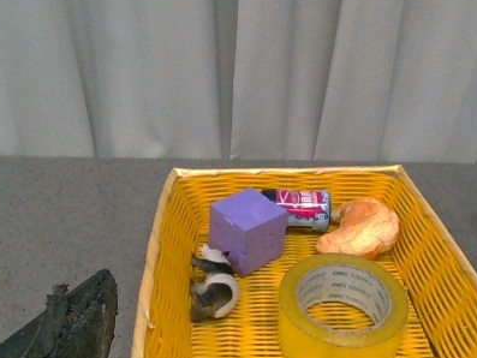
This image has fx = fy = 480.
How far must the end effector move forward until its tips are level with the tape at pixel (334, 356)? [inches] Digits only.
7

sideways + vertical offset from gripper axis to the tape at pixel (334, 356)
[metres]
0.04 right, 0.22 down

